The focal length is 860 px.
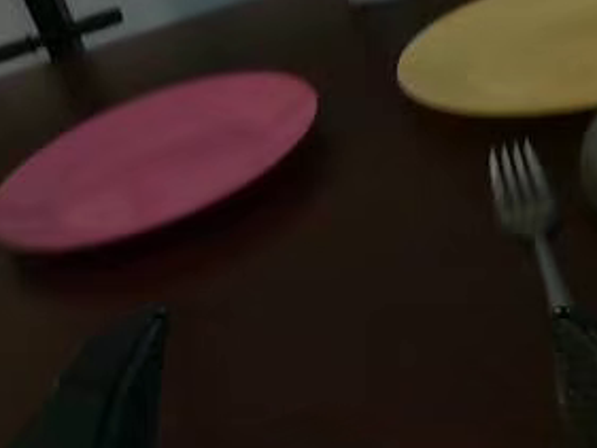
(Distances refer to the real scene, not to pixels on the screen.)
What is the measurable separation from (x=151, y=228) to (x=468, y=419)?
0.226 metres

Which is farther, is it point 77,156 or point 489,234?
point 77,156

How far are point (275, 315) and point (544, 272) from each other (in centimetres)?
10.8

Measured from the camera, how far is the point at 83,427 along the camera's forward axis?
78 millimetres

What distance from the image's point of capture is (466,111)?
461mm

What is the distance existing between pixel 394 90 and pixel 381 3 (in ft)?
0.675

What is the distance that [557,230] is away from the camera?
1.128 ft

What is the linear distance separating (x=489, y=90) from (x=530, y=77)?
0.079 feet

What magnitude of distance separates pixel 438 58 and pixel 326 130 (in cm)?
8.9

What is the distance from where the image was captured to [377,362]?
0.310m

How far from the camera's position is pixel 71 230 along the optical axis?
47.6cm

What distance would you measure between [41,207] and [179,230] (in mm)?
120

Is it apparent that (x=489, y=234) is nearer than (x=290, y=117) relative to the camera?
Yes

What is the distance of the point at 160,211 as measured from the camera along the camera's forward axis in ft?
1.543

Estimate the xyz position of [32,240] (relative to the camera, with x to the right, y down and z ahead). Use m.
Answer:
(-0.147, 0.009, 0.470)

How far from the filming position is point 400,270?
0.357 metres

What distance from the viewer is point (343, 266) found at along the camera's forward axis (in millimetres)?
372

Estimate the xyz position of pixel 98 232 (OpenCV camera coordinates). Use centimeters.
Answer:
(-10.7, 0.5, 46.0)

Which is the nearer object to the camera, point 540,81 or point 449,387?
point 449,387

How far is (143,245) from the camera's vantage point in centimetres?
44.8

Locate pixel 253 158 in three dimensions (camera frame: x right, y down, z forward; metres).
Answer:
(-0.026, -0.038, 0.499)
